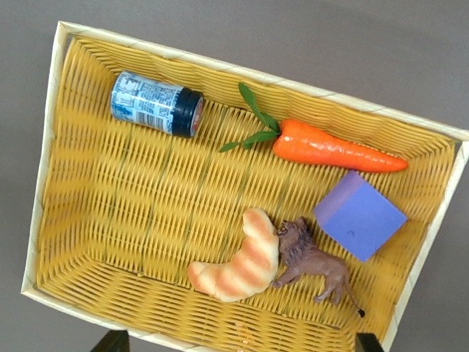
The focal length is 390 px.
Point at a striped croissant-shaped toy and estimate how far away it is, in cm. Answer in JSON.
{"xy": [247, 274], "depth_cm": 41.2}
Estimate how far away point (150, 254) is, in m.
0.448
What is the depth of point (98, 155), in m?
0.421
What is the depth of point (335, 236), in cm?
37.4
